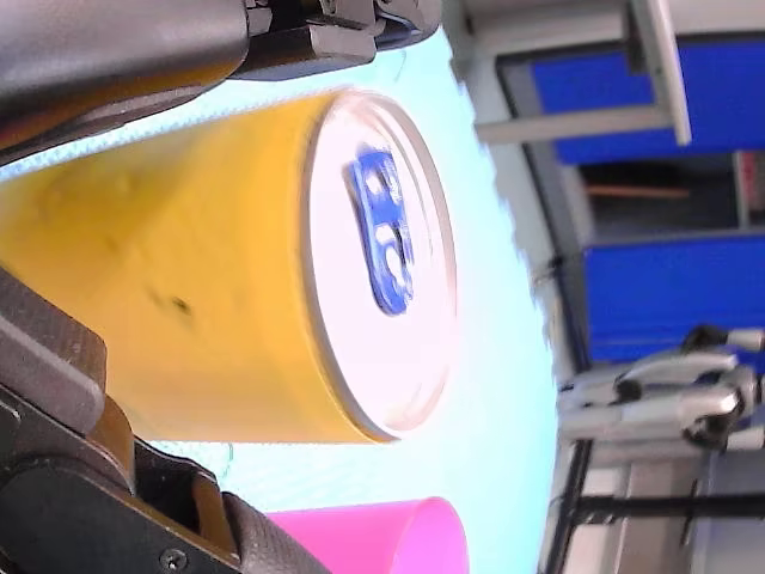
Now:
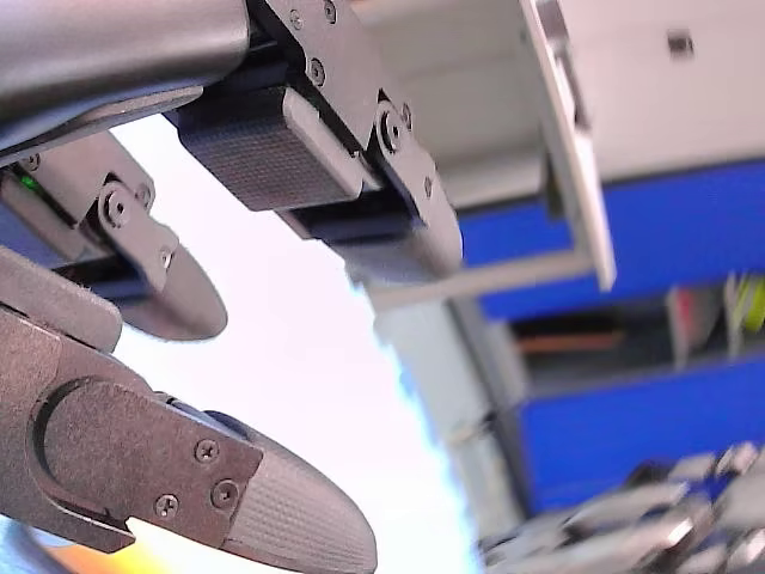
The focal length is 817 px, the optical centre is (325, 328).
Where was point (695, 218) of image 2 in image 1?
out of view
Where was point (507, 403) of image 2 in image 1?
[574, 248]
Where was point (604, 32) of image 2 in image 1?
out of view
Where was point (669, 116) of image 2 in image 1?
out of view
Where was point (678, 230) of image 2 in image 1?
out of view
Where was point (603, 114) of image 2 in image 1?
out of view
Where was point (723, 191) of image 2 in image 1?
out of view
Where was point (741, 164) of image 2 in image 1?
out of view
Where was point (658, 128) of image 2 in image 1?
out of view
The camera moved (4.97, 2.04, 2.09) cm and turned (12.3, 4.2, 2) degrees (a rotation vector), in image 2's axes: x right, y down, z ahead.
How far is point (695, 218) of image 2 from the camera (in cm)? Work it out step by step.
In image 1: out of view, so can't triangulate
Depth by eye ~ 267.1 cm
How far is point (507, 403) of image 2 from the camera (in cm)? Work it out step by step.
In image 1: (574, 248)
Lens distortion: too large to triangulate
Depth by eye ~ 352.2 cm
